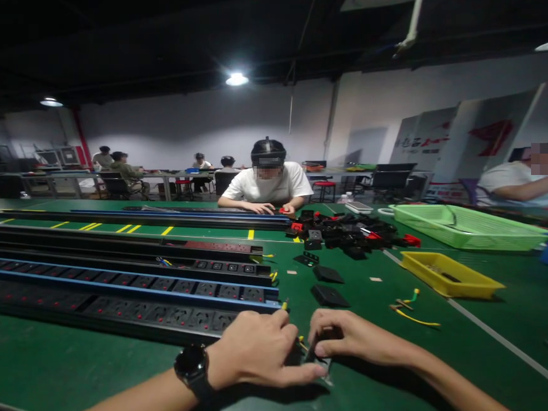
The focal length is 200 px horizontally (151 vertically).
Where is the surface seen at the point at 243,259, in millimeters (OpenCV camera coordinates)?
(-89, 208, 579)

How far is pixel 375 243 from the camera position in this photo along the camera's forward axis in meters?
0.835

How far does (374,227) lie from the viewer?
3.121 ft

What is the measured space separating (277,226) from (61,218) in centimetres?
120.8

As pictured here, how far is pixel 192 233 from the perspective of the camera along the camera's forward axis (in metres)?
0.820

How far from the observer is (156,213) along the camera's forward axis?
0.923 metres

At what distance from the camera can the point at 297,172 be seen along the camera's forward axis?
1267mm

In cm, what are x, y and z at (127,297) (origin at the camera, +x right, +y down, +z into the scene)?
(-30.4, 26.3, 35.5)

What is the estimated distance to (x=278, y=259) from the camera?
661 mm

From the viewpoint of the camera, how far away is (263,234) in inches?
33.45

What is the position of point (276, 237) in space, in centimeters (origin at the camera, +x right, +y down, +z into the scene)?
(0.0, 17.1, 83.4)

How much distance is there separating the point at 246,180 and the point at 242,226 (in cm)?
51.5

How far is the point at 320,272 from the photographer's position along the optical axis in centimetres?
60.3

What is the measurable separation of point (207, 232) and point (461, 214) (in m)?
1.163

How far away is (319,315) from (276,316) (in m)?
0.105

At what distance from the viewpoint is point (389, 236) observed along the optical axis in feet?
2.935
